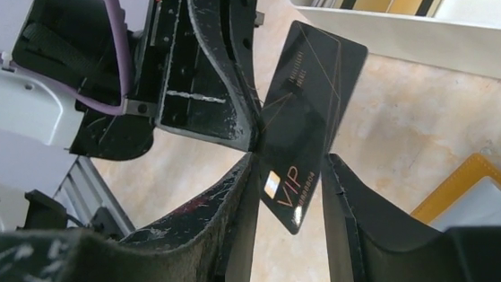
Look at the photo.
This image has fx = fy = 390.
The gap from the gripper tips to the thin card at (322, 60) is around 46 millimeters.
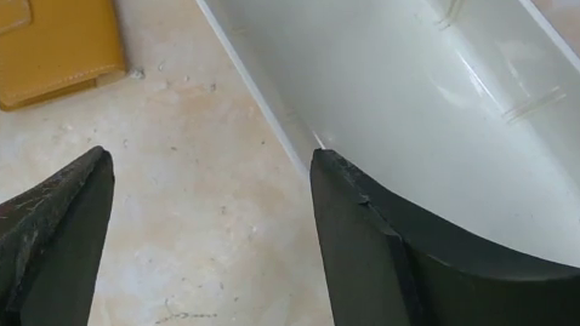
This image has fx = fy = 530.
The gap from the gripper tips to the white tray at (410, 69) is around 152 millimeters.
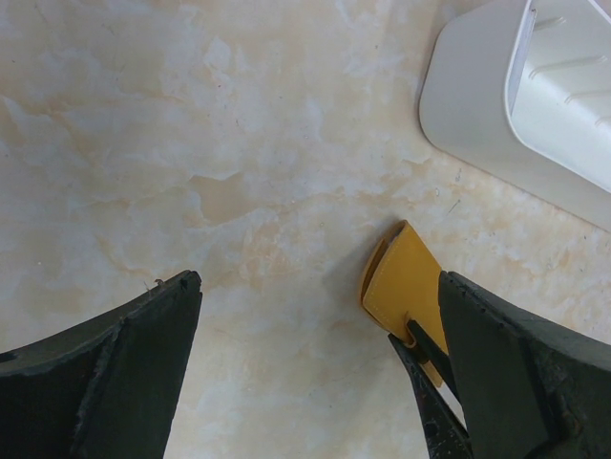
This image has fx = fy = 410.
The gap from the gripper tips to the white tray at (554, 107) is around 333 millimeters.
